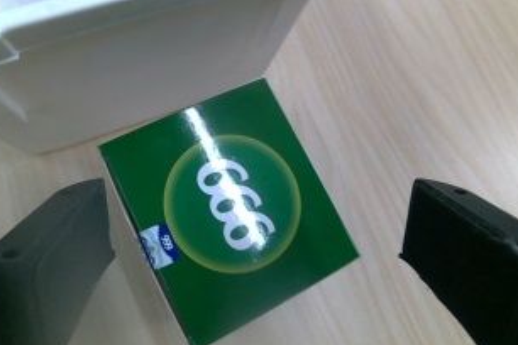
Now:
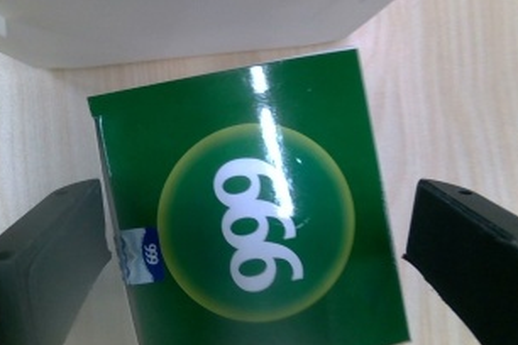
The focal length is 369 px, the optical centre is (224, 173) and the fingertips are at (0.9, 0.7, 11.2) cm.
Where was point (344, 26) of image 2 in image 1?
[254, 71]
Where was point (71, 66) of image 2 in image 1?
[58, 147]
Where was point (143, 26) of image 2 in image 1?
[118, 96]
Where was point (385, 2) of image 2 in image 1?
[276, 46]
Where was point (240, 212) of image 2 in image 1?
[220, 196]
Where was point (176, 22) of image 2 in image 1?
[141, 90]
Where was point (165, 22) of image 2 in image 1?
[133, 91]
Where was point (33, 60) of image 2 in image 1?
[33, 145]
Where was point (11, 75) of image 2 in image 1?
[6, 167]
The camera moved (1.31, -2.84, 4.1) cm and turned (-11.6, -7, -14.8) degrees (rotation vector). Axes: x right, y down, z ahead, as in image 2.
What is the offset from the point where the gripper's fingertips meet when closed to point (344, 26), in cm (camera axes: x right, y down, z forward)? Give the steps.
In image 1: (254, 71)
Lens distortion: small
Corrected for the turn = (254, 71) rotated by (11.6, 7, 14.8) degrees = (342, 1)
Disparity in y = 1 − 26 = -25 px
Pixels from centre = 1 − 173 = -172 px
Depth = (focal length × move down − pixels from centre × move ahead) ÷ disparity = (369 × (-2.84) − (-172) × 4.1) ÷ (-25) = (-1047.96 − (-705.2)) ÷ (-25) = -342.76 ÷ (-25) = 13.7 cm
Right of the camera = (x − centre x) × depth ÷ focal length = (344 − 224) × 13.7 ÷ 369 = 4.5 cm
Down from the camera = (y − centre y) × depth ÷ focal length = (26 − 173) × 13.7 ÷ 369 = -5.5 cm
Offset = (right, down, depth) − fingertips = (4.5, -5.5, 13.7) − (0.9, 0.7, 11.2) = (3.6, -6.2, 2.5) cm
Between the fingers? no
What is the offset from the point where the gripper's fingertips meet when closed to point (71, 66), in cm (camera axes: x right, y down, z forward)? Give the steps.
In image 1: (58, 147)
Lens distortion: small
Corrected for the turn = (58, 147) rotated by (11.6, 7, 14.8) degrees = (125, 37)
Disparity in x = 125 − 71 = 54 px
Pixels from centre = 125 − 224 = -99 px
Depth = (focal length × move right − pixels from centre × move ahead) ÷ disparity = (369 × 1.31 − (-99) × 4.1) ÷ 54 = (483.39 − (-405.9)) ÷ 54 = 889.29 ÷ 54 = 16.5 cm
Right of the camera = (x − centre x) × depth ÷ focal length = (71 − 224) × 16.5 ÷ 369 = -6.8 cm
Down from the camera = (y − centre y) × depth ÷ focal length = (66 − 173) × 16.5 ÷ 369 = -4.8 cm
Offset = (right, down, depth) − fingertips = (-6.8, -4.8, 16.5) − (0.9, 0.7, 11.2) = (-7.7, -5.5, 5.3) cm
Between the fingers? no
